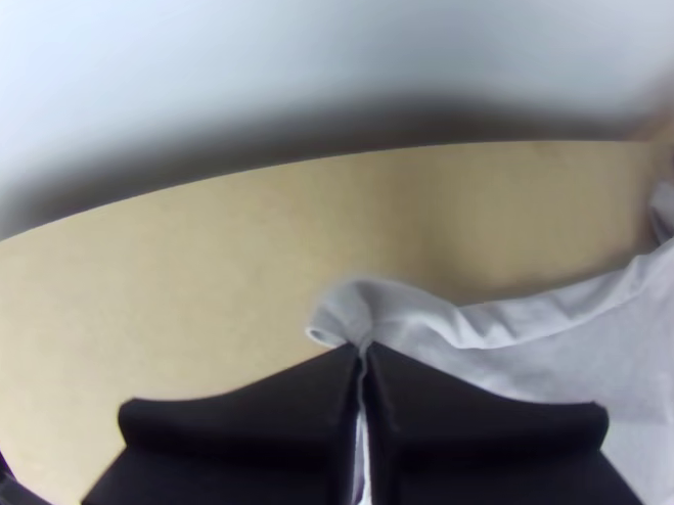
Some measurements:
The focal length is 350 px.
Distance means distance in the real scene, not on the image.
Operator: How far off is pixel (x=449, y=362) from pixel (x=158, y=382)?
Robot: 16.6 centimeters.
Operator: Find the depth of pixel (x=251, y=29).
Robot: 22.2 centimeters.
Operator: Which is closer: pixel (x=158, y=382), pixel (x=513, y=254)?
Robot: Pixel (x=158, y=382).
